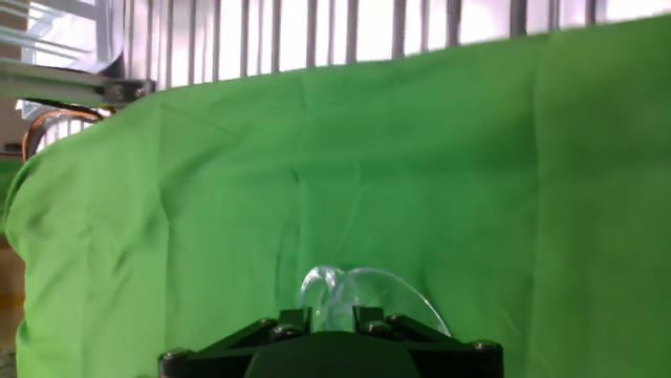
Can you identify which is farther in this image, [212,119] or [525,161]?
[212,119]

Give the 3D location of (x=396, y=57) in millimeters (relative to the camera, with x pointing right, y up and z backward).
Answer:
(39, 86, -319)

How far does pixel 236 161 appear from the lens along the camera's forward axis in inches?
16.26

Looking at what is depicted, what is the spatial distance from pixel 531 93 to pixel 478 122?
0.03 m

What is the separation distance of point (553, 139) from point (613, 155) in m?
0.03

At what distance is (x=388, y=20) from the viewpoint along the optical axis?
0.32m

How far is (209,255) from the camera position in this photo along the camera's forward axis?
43.9 centimetres

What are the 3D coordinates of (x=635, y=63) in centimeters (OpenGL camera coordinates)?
(14.2, 5.8, -22.7)

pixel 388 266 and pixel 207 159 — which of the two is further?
pixel 207 159

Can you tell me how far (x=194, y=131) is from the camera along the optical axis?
0.45 meters

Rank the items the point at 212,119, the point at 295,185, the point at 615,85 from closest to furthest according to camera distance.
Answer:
the point at 615,85, the point at 295,185, the point at 212,119

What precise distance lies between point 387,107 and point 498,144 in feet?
0.26

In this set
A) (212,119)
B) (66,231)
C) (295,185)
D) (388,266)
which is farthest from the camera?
(66,231)

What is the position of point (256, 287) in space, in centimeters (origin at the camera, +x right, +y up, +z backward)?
(-6.9, -8.6, -39.9)

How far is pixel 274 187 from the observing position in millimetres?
385

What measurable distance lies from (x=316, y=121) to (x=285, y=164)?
0.04 meters

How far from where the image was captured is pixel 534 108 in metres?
0.26

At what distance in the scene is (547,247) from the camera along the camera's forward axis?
25.4cm

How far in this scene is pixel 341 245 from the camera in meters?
0.34

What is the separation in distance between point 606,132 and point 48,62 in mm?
645

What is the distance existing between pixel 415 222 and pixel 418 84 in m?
0.09

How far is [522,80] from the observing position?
0.854ft

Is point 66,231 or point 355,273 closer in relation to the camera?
point 355,273
